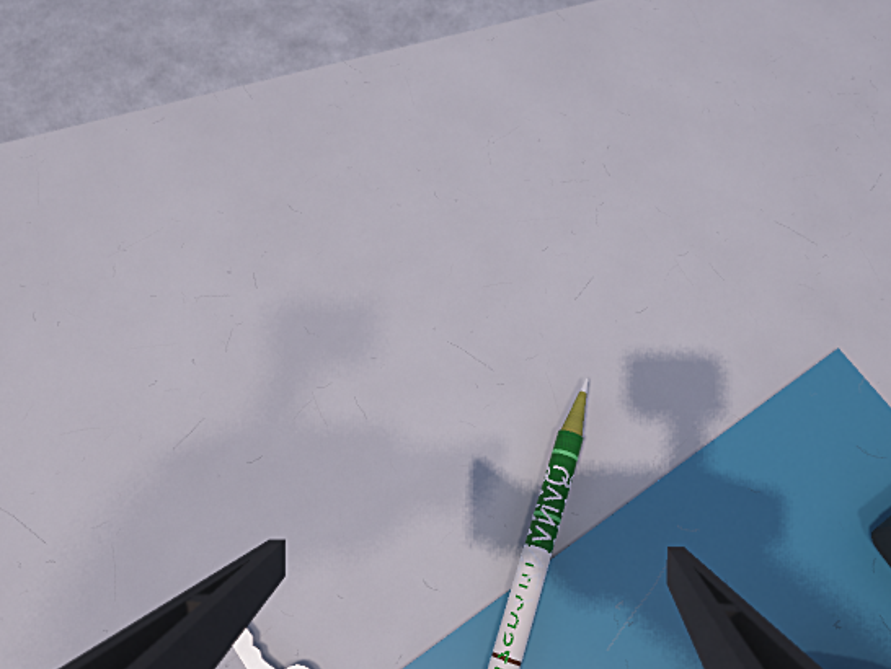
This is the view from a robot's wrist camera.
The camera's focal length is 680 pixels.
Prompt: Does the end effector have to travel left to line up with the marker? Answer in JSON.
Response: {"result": false}

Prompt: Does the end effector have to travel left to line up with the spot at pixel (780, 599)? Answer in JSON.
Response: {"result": false}

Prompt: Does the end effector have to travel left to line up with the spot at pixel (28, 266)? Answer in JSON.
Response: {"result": true}

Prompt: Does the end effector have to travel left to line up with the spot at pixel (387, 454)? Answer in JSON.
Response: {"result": true}

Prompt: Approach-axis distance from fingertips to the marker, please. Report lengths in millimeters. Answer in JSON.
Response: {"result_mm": 137}

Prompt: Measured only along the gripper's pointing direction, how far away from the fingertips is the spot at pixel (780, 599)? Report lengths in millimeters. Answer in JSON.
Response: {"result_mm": 150}

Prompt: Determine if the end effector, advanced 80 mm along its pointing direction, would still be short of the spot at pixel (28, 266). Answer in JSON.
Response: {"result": true}

